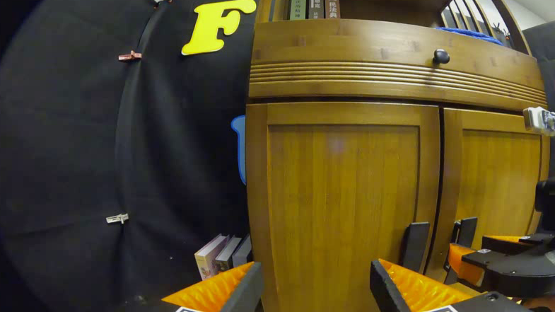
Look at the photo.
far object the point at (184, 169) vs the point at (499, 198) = The point at (184, 169).
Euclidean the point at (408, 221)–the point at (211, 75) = 79.1 centimetres.
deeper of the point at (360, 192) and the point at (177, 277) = The point at (177, 277).
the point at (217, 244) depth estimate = 56.3 centimetres.
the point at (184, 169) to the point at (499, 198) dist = 91.0 centimetres.
